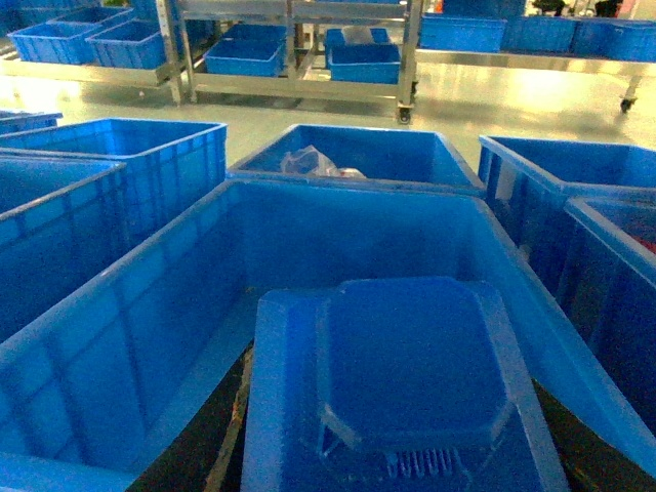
camera depth of the open blue bin at pixel (155, 306) (millimetres) = 341
which farther the spot at (483, 206) or the spot at (120, 179) = spot at (120, 179)
distance from camera to the spot at (303, 372) (millimetres) = 67
the spot at (462, 189) z-depth (millimetres) = 519
distance the open blue bin at pixel (155, 306) to the spot at (179, 217) (millimetres) = 96
sensor-to-spot at (136, 444) distance (millimetres) = 327
